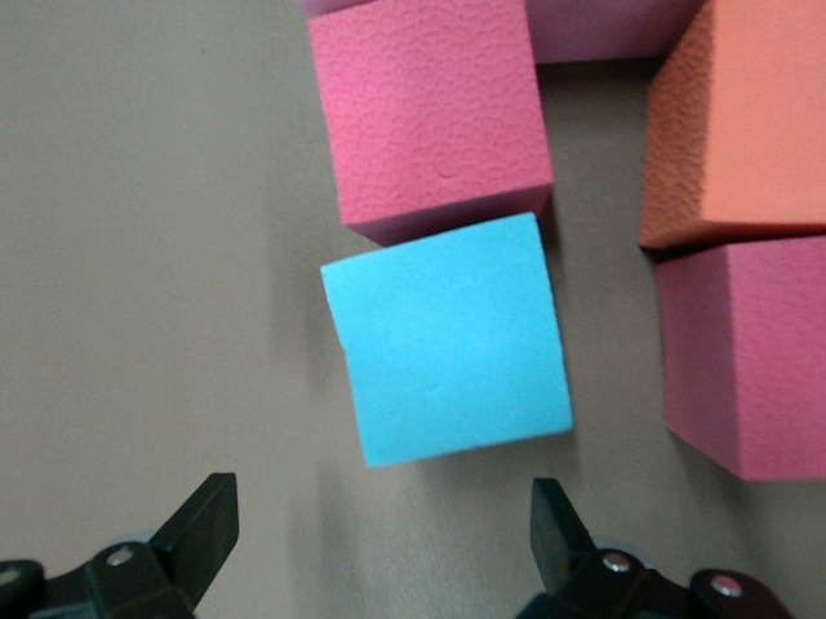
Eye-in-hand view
- the orange block @ (736, 148) horizontal side vs hand: right
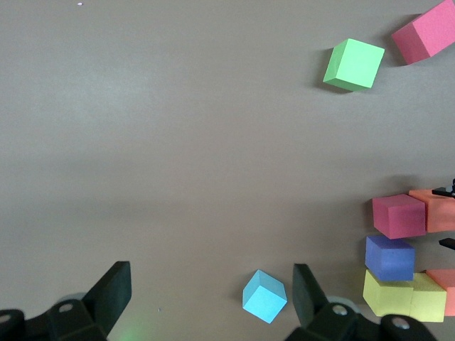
- the green block @ (356, 60) horizontal side vs hand: right
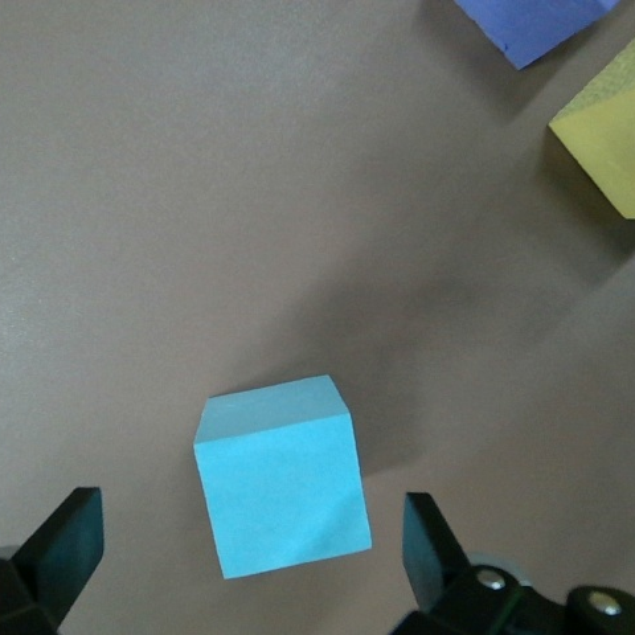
- the cube @ (633, 128) horizontal side vs hand: right
